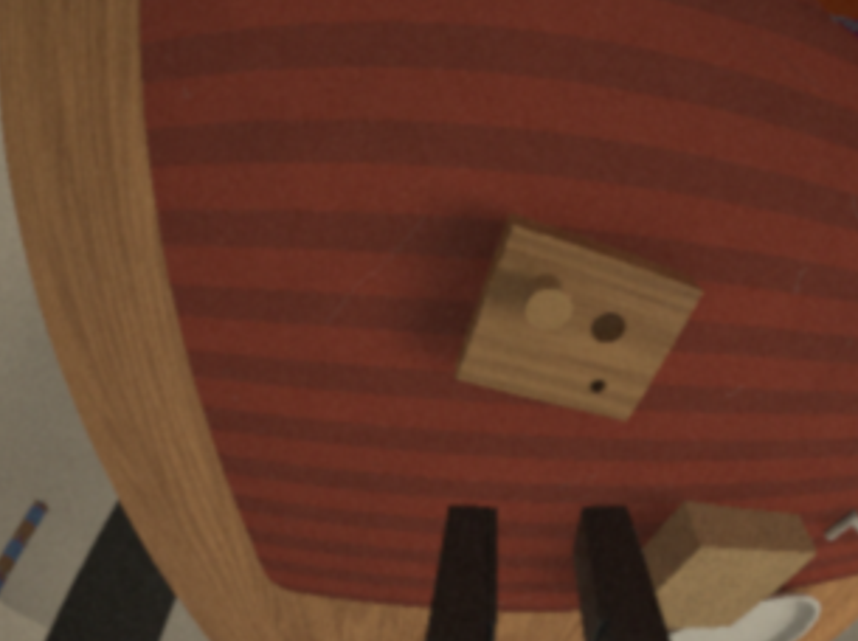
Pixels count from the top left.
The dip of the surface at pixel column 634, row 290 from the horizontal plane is 0°.
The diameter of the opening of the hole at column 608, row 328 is 11 mm.
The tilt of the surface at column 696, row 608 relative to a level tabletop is 0°.
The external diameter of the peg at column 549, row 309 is 13 mm.
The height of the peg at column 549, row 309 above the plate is 9 mm.
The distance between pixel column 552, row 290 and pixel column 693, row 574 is 162 mm.
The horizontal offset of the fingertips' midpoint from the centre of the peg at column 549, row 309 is 14 mm.
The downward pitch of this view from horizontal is 59°.
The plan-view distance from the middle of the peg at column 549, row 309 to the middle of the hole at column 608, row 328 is 23 mm.
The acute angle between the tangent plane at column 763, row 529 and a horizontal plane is 90°.
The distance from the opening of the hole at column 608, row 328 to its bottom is 6 mm.
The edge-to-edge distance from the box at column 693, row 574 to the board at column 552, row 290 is 75 mm.
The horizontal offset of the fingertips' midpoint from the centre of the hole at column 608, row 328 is 29 mm.
